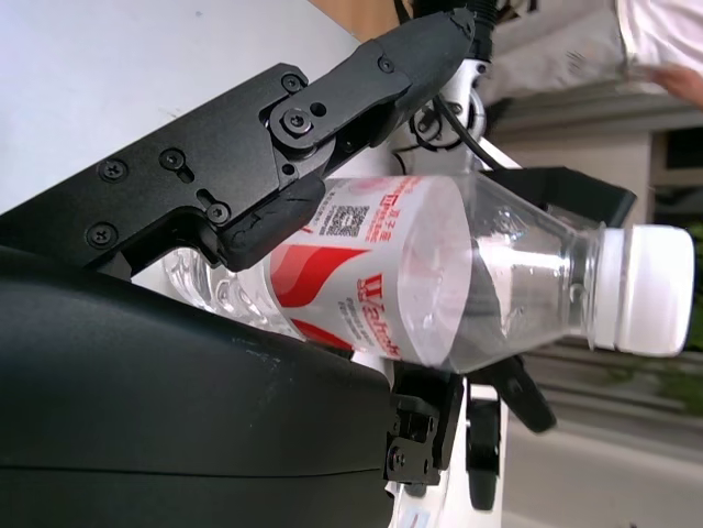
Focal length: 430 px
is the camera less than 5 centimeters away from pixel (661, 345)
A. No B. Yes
A

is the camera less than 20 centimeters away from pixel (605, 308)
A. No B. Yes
B

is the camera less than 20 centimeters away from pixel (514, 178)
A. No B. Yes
A

